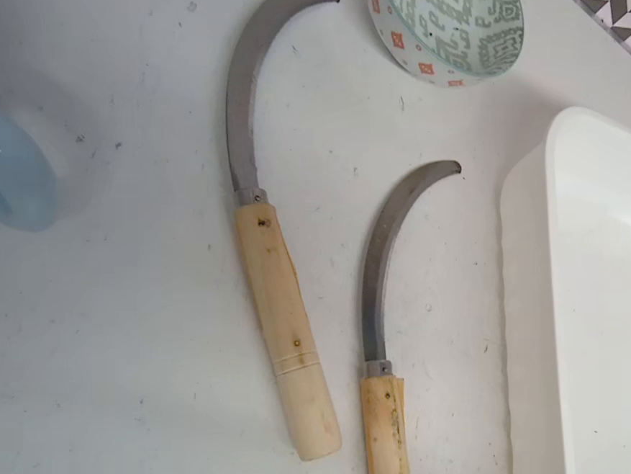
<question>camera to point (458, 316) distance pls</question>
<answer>0.324 m</answer>
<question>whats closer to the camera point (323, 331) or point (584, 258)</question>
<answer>Point (323, 331)</answer>
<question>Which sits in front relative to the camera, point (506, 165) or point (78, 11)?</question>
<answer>Point (78, 11)</answer>
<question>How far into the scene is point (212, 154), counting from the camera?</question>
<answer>0.301 m</answer>
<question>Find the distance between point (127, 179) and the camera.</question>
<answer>0.280 m</answer>
